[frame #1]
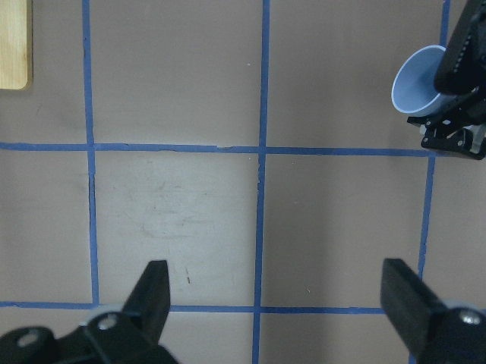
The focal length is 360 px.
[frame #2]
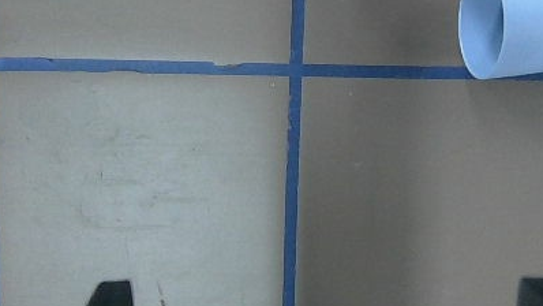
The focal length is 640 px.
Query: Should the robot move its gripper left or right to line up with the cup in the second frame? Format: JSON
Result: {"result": "right"}
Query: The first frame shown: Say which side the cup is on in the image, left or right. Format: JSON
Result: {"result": "right"}
